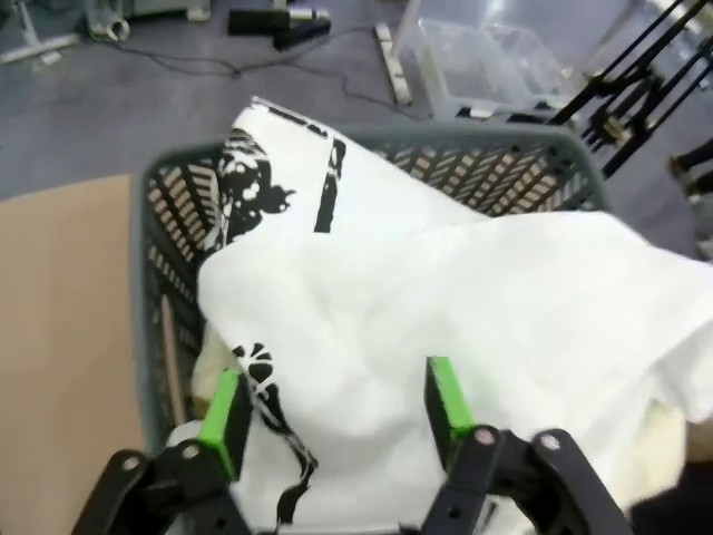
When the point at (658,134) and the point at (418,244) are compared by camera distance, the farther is the point at (658,134).
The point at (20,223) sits 28 cm from the camera.
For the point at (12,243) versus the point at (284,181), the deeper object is the point at (12,243).
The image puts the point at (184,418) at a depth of 20 cm.
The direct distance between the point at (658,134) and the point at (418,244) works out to 281 cm.
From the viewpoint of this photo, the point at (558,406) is 14 cm away.
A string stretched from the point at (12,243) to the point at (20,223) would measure 2 cm.
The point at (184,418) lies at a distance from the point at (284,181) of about 14 cm.
